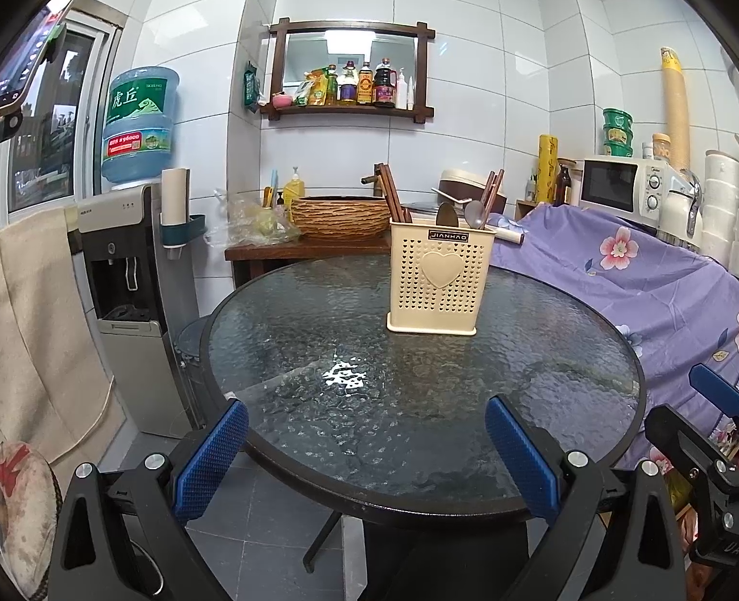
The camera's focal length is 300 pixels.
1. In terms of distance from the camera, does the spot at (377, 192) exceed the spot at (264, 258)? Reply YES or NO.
YES.
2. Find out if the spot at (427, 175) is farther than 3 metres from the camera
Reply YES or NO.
NO.
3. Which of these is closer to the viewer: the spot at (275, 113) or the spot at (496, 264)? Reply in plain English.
That would be the spot at (496, 264).
